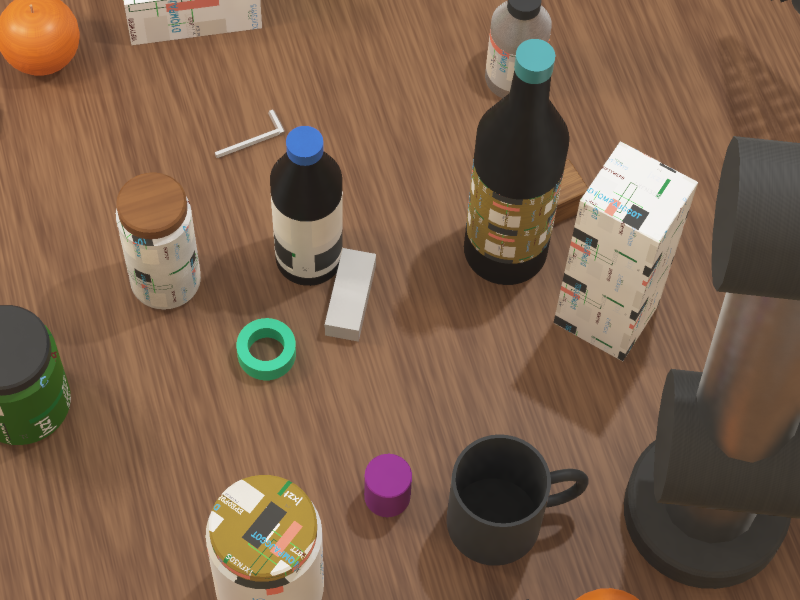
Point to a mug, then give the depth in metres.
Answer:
[503,496], 1.558 metres

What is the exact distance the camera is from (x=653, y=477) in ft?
5.040

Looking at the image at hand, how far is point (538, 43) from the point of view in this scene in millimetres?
1412

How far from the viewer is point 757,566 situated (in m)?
1.506

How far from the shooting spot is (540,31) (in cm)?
166.9

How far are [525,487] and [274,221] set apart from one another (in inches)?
12.23

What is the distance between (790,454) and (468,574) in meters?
0.301

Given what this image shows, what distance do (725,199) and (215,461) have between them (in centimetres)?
54.2

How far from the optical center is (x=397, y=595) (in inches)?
59.84

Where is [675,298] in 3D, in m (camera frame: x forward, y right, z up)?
(1.654, 0.246, 0.001)

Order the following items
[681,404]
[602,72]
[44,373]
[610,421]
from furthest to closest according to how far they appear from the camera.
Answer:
[602,72]
[610,421]
[44,373]
[681,404]

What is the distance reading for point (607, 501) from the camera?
1563 millimetres

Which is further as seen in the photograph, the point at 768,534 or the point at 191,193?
the point at 191,193

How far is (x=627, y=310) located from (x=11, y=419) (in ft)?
1.696

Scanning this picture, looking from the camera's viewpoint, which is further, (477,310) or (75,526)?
(477,310)

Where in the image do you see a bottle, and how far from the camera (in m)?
(507, 37), 1.669 m

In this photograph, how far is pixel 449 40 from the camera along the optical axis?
1.777 meters

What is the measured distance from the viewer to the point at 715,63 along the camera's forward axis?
177.3cm

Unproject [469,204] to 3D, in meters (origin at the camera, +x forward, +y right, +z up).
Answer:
(1.595, 0.060, 0.082)
